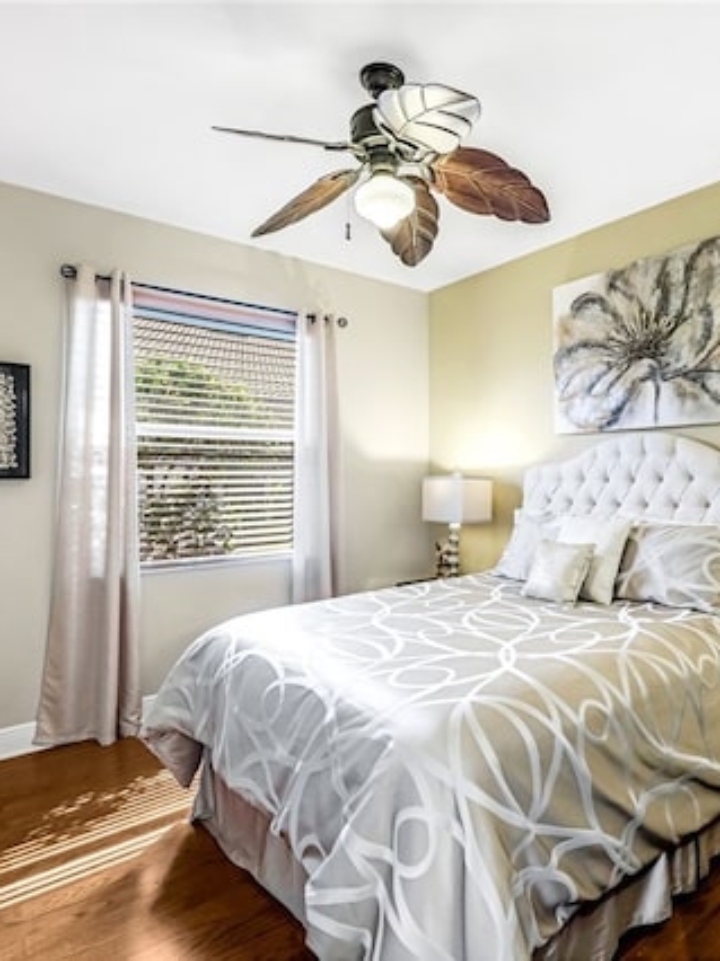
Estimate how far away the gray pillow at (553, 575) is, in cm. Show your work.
Opposite edges: (569, 542), (547, 602)
Physical size: about 26.3 cm
Apparent size = sqrt((569 - 547)^2 + (602 - 542)^2) = 64 px
Focal length: about 630 px
Distance = focal length * physical size / apparent size = 630 * 26.3 / 64 = 258.9 cm
